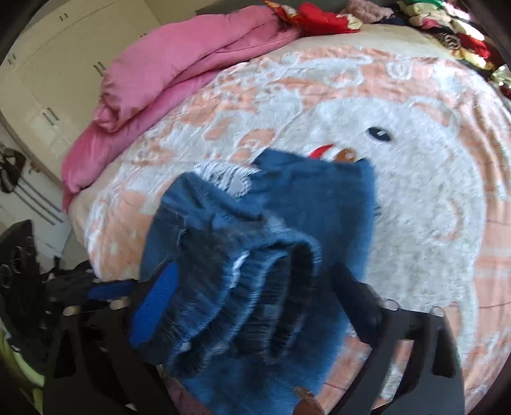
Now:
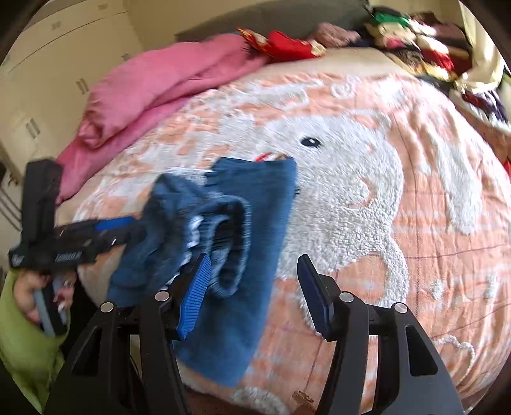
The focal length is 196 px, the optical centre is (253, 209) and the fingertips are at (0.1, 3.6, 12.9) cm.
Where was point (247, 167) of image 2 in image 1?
[309, 169]
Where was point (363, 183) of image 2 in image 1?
[449, 205]
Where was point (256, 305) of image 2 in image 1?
[319, 369]
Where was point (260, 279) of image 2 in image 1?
[329, 340]
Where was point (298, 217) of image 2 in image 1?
[377, 250]
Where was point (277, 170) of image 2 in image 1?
[352, 179]
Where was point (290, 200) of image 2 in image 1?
[371, 228]
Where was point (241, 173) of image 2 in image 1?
[300, 178]
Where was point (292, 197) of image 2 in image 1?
[372, 222]
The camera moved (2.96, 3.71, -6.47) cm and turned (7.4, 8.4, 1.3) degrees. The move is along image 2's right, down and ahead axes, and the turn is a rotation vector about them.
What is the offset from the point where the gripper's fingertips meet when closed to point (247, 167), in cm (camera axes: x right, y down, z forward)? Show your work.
Same point in image 1: (309, 169)
Lens distortion: small
With the camera's turn undone = (309, 169) rotated by (-7.4, -8.4, -1.3) degrees = (278, 195)
Parallax in x = 278 - 247 = 31 px
Pixels from centre = 278 - 253 = 25 px
Depth = (focal length * move right - pixels from centre * move ahead) / parallax = (196 * 2.96 - 25 * (-6.47)) / 31 = (580.16 - (-161.75)) / 31 = 741.91 / 31 = 23.9 cm
Right of the camera = (x - centre x) * depth / focal length = (247 - 253) * 23.9 / 196 = -0.7 cm
Down from the camera = (y - centre y) * depth / focal length = (167 - 209) * 23.9 / 196 = -5.1 cm
Offset = (right, down, depth) - fingertips = (-0.7, -5.1, 23.9) - (0.1, 3.6, 12.9) = (-0.8, -8.7, 11.0) cm
Would the fingertips close on that exact spot? no
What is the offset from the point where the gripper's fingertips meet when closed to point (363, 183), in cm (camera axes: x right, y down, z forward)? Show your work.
Same point in image 1: (449, 205)
Lens distortion: noticeable, but triangulation still works here
With the camera's turn undone = (449, 205) rotated by (-7.4, -8.4, -1.3) degrees = (399, 226)
Parallax in y = 226 - 183 = 43 px
Pixels from centre = 226 - 209 = 17 px
Depth = (focal length * move down - pixels from centre * move ahead) / parallax = (196 * 3.71 - 17 * (-6.47)) / 43 = (727.16 - (-109.99)) / 43 = 837.15 / 43 = 19.5 cm
Right of the camera: about 12.4 cm
Down from the camera: about -3.0 cm
Offset = (right, down, depth) - fingertips = (12.4, -3.0, 19.5) - (0.1, 3.6, 12.9) = (12.3, -6.6, 6.6) cm
Would the fingertips close on that exact spot? no
